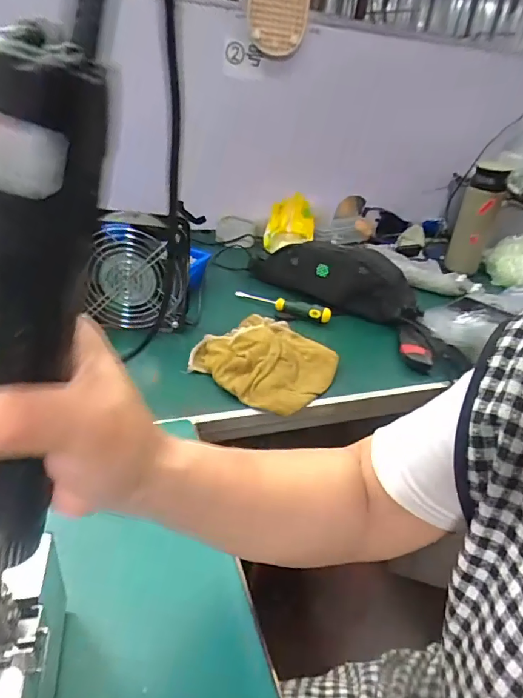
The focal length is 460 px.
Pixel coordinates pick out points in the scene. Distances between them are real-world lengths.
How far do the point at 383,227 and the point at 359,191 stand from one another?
70.1cm

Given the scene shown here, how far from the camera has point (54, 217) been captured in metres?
0.146

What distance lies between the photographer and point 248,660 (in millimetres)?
295

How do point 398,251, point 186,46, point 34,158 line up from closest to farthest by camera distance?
1. point 34,158
2. point 398,251
3. point 186,46

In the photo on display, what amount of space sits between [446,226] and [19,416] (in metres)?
1.153

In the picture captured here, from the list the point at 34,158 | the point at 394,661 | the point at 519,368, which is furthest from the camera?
the point at 394,661

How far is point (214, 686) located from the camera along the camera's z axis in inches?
11.16

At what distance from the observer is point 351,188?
1707 mm

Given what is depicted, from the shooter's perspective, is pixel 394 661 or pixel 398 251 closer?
pixel 394 661

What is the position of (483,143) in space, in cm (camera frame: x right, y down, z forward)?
(74.7, -69.3, 155.6)

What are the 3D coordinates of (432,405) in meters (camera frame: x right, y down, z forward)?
(0.114, 0.038, 0.308)

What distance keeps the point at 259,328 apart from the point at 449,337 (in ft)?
0.889

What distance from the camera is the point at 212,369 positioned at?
0.566 metres

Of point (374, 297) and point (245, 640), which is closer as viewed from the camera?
point (245, 640)

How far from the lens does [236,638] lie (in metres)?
0.302

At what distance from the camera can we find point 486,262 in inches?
36.66

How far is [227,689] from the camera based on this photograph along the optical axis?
0.283 meters

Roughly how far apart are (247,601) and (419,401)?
0.364 metres

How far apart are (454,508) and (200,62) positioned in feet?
3.755

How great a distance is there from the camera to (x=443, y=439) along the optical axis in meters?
0.274

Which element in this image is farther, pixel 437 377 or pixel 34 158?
pixel 437 377

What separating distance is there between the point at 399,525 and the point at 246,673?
13.6cm

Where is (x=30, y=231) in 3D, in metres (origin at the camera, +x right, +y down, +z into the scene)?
(-0.072, -0.037, 0.145)
